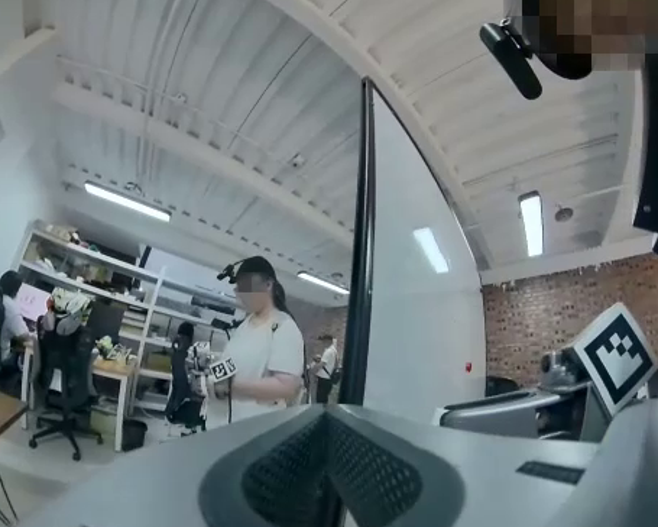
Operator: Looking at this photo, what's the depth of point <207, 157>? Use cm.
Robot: 211.8 centimetres
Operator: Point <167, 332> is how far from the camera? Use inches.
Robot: 146.0 inches
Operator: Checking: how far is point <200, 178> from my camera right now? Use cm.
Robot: 269.5 centimetres
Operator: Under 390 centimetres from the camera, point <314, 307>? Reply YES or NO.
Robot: NO
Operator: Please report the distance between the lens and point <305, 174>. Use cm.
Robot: 255.5 centimetres
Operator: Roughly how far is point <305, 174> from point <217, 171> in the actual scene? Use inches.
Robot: 39.9 inches
